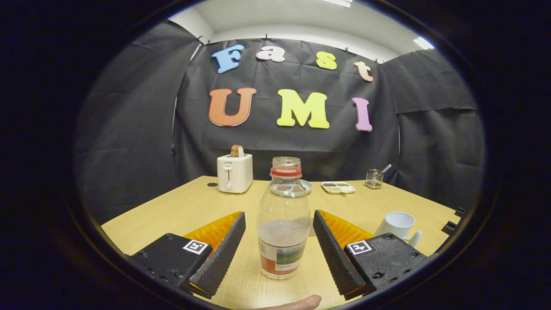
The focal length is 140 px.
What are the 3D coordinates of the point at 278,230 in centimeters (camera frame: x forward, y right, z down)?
(12.2, -0.1, 7.8)

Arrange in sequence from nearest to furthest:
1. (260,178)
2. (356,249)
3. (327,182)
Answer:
(356,249), (327,182), (260,178)

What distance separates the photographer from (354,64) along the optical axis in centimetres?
85.4

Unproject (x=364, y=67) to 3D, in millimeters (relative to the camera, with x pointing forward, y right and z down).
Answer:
(857, 810, -1019)

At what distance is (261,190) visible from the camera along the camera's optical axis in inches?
23.37

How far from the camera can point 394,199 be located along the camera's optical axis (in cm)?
42.5

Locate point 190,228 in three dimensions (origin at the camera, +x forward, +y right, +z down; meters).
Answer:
(0.253, -0.219, 0.191)

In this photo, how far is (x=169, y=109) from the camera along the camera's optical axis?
2.156 feet

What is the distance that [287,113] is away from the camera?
83.4cm

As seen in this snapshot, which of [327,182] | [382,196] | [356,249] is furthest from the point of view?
[327,182]

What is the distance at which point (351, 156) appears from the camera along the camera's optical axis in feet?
2.88

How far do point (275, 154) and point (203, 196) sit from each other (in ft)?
1.61

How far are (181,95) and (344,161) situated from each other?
50.01 inches

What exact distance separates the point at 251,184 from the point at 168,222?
0.44 meters

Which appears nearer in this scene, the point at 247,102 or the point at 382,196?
the point at 382,196

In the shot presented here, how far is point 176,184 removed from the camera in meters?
0.76

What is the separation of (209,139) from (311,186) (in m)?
0.67

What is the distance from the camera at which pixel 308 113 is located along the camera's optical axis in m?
0.85

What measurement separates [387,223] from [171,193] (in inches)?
28.36

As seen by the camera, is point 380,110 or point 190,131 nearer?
point 190,131

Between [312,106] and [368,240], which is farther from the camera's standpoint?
[312,106]

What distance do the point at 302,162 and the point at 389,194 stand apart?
0.54 meters

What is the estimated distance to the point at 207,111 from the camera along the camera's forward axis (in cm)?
78.7
